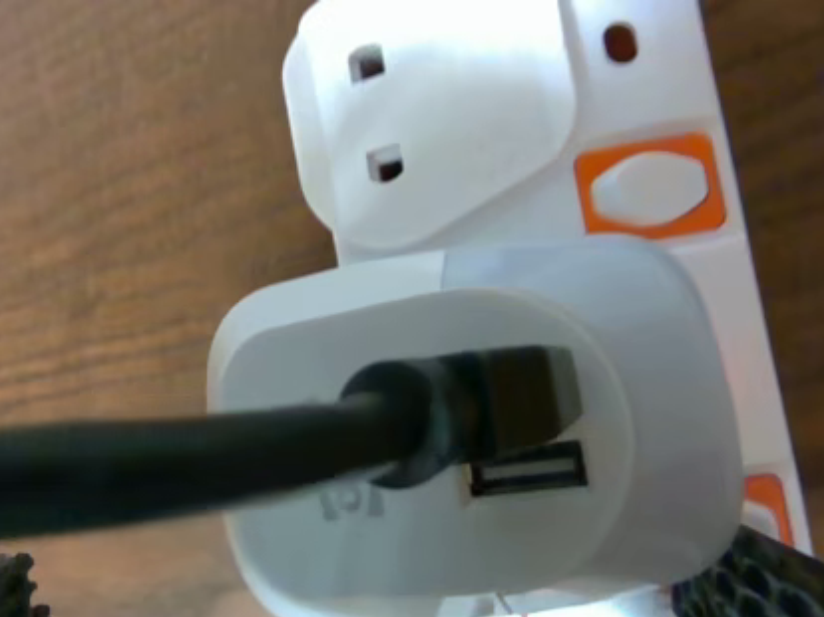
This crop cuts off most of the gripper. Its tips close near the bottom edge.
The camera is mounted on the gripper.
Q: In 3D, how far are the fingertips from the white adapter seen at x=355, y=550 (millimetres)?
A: 15 millimetres from the fingertips.
